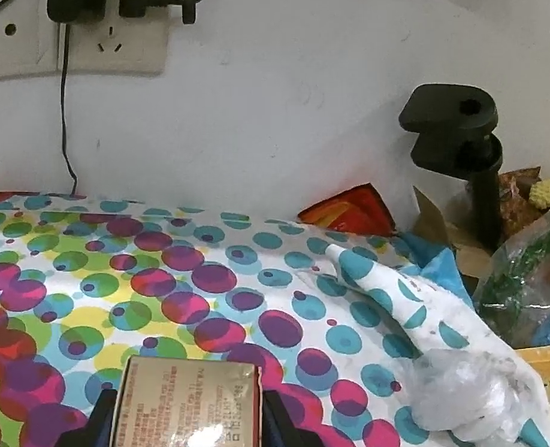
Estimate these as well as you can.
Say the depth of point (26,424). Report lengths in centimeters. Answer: 11.4 centimeters.
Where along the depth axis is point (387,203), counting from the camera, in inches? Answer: 13.8 inches.
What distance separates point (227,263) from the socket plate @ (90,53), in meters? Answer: 0.196 meters.
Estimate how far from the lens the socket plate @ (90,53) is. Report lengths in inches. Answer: 9.5 inches.
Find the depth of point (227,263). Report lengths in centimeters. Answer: 25.7 centimeters.
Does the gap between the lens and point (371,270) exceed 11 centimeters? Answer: Yes.
